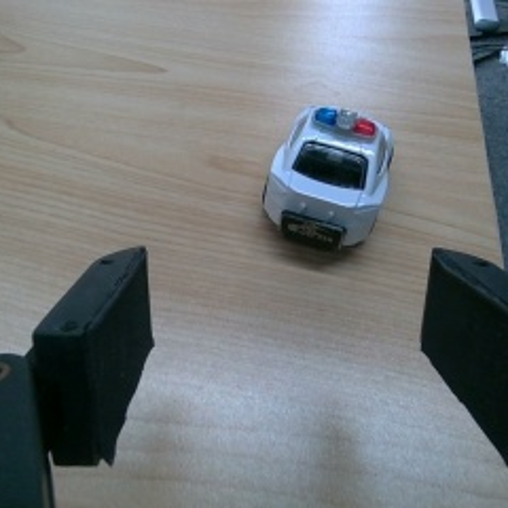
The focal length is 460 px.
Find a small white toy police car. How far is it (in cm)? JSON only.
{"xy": [331, 178], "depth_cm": 15.1}
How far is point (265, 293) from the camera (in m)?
0.158
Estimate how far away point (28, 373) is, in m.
0.065
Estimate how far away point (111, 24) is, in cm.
24.2
